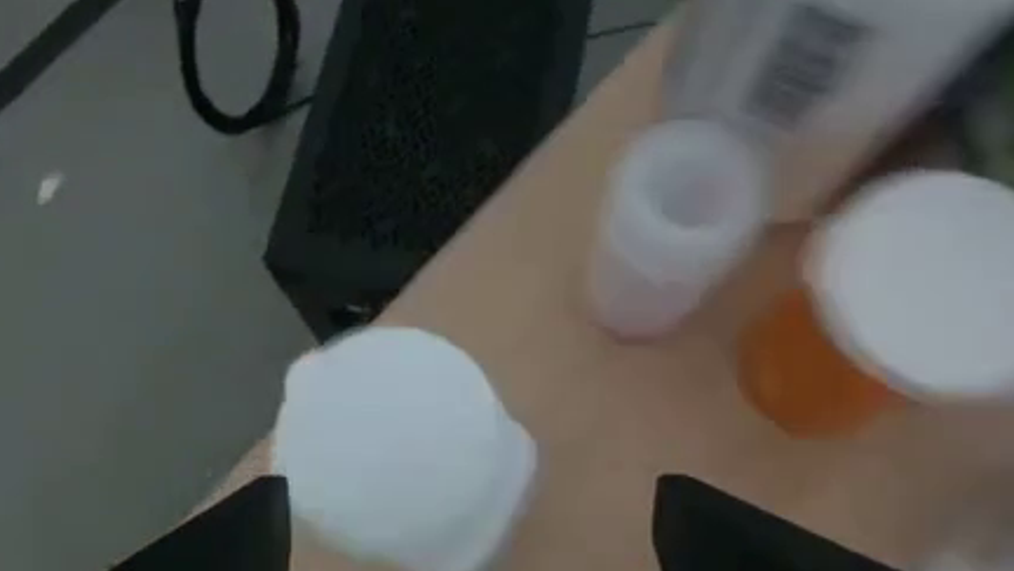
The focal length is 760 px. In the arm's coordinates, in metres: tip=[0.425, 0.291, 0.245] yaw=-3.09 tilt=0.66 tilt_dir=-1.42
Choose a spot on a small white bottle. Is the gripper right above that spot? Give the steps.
Small white bottle: at (400, 449)
Going straight down, the gripper lands at: (475, 523)
Offset right in the image ≈ -0.012 m
Offset up in the image ≈ 0.013 m
Image right, in the arm's axes = (cos(yaw), sin(yaw)) = (cos(-3.09), sin(-3.09)) = (-0.999, -0.052)
Image up, in the arm's axes = (-sin(yaw), cos(yaw)) = (0.052, -0.999)
Move = offset right × image right + offset up × image up = -0.012 × (-0.999, -0.052) + 0.013 × (0.052, -0.999) = (0.013, -0.012) m
Goal = tip + move = (0.425, 0.291) + (0.013, -0.012) = (0.438, 0.279) m
Length of the move = √(0.013² + (-0.012)²) = 0.018 m
Lined up (within 0.02 m)? 0.018 < 0.02, so yes
